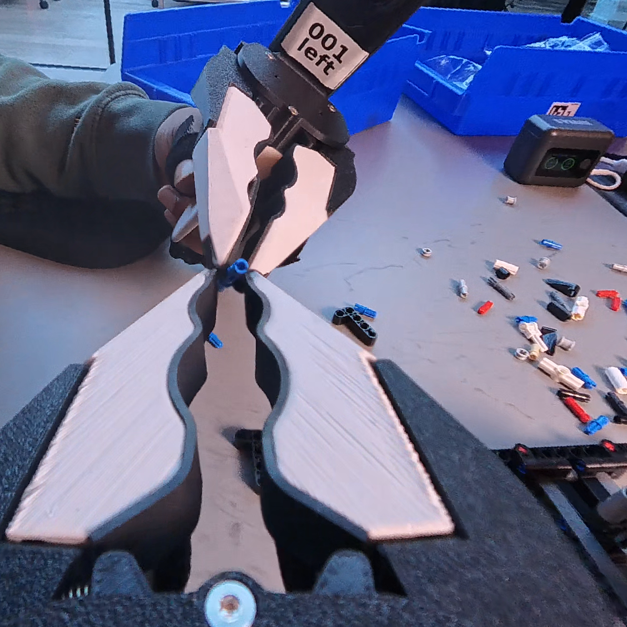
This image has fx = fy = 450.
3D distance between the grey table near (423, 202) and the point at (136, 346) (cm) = 40.9
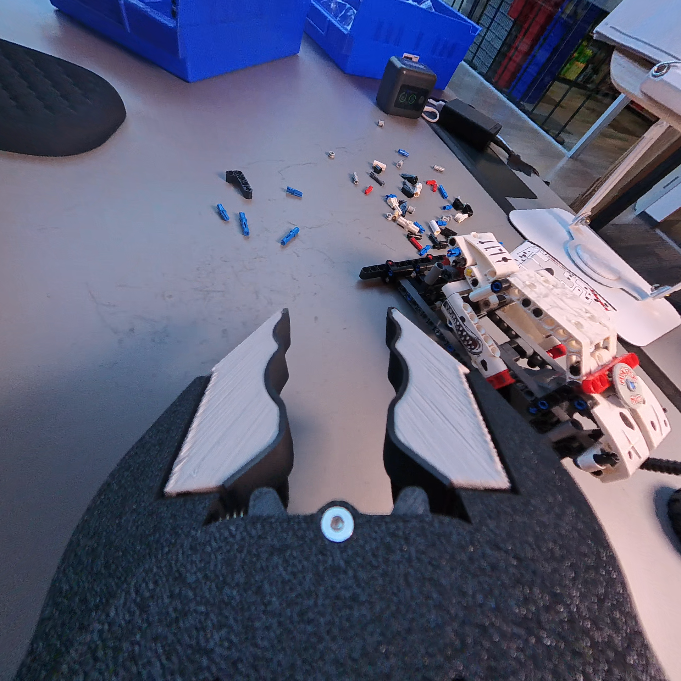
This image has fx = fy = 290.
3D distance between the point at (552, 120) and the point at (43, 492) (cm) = 520.5
